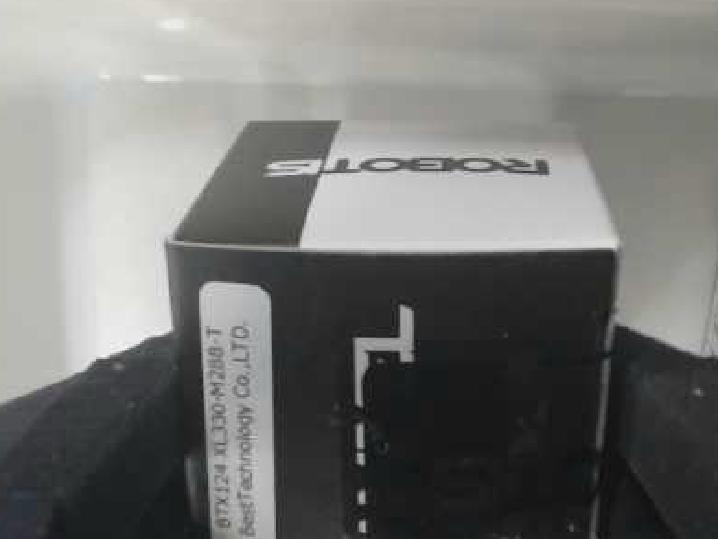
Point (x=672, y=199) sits 19cm from the camera.
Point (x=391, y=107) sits 19cm from the camera.
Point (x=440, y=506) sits 13cm from the camera.
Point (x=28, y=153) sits 19cm from the camera.
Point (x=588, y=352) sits 12cm from the camera.
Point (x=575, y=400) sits 12cm from the camera.
